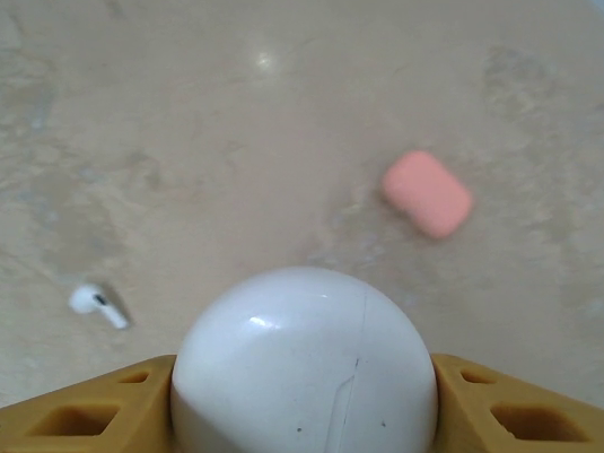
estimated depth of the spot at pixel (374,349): 7.6 centimetres.
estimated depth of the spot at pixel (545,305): 30.6 centimetres.
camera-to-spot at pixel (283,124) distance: 31.2 centimetres.
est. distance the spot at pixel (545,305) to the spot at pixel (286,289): 28.6 centimetres.
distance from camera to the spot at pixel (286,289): 8.1 centimetres.
